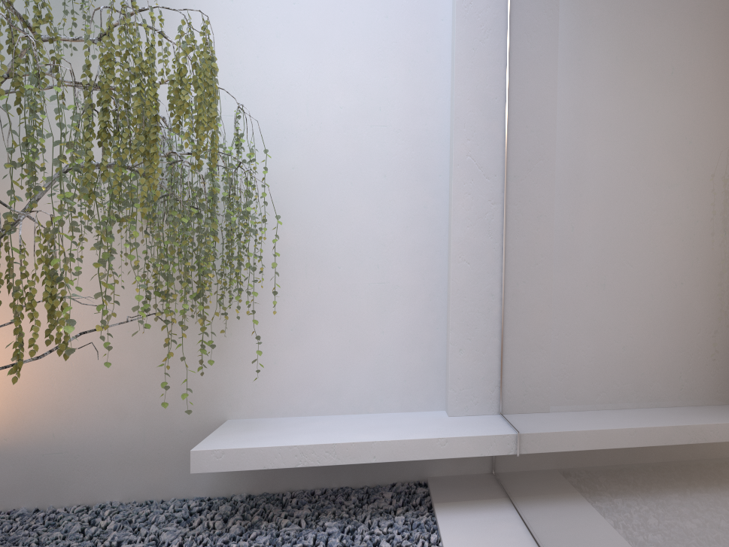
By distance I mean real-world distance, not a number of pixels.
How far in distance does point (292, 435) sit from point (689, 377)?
2301 millimetres

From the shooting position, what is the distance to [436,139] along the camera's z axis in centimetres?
371

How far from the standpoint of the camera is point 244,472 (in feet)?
12.1

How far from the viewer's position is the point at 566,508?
2109 millimetres

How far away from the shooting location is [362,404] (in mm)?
3678

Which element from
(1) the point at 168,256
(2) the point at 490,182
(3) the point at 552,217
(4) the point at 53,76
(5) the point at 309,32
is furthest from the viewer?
(5) the point at 309,32

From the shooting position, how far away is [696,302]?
1.21m

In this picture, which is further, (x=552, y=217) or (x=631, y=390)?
(x=552, y=217)

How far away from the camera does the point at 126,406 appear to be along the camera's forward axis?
3.72m

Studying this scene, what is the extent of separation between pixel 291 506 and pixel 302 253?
134cm

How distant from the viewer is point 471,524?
283cm

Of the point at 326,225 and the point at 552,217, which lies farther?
the point at 326,225

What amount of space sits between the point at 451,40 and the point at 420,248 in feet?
3.92

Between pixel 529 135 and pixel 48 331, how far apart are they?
198 centimetres

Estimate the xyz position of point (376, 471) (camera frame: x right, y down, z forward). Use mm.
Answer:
(79, 1128, 3666)

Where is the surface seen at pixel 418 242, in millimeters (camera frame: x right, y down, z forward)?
(299, -178, 3697)

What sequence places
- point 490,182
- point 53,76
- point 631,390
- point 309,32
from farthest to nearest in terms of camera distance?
point 309,32, point 490,182, point 53,76, point 631,390

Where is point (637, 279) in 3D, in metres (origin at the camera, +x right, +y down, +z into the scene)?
(0.69, 0.01, 1.54)

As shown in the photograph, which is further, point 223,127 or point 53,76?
point 223,127

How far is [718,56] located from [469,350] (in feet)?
8.13

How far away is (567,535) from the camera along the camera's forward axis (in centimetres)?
209

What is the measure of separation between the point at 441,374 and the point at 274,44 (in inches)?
79.5

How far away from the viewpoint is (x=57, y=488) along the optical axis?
3.71 metres
